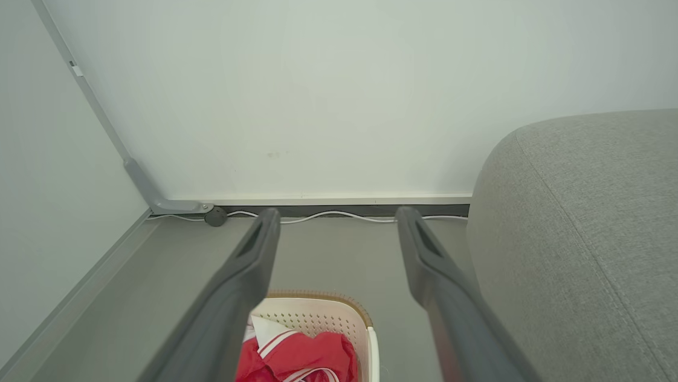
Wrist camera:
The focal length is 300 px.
Question: Which one is closer to the lens, the point at [569, 41] or the point at [240, 206], in this image? Answer in JSON.
Answer: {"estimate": "point at [569, 41]"}

Question: is the point at [407, 182] more distant from the lens than the point at [653, 188]
Answer in JSON.
Answer: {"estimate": true}

Question: What distance is the point at [166, 286] from the camera at in inches? Answer in JSON.
Answer: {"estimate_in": 26.2}

Question: From the camera's viewpoint, is the point at [518, 45] closer in than the point at [665, 122]? Answer in JSON.
Answer: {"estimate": false}

